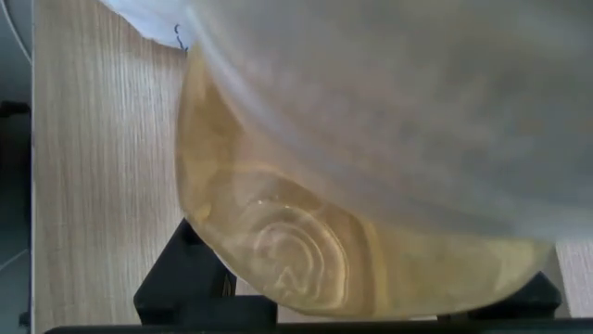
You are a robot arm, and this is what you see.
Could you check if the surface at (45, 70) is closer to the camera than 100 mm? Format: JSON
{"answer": false}

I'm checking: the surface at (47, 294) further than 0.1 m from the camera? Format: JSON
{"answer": true}

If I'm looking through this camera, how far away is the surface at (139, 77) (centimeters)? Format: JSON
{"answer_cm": 28.3}

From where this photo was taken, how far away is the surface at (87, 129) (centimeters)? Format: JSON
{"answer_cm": 24.8}

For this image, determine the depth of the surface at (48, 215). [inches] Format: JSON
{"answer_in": 8.8}

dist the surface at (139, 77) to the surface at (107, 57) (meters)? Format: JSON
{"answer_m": 0.029}

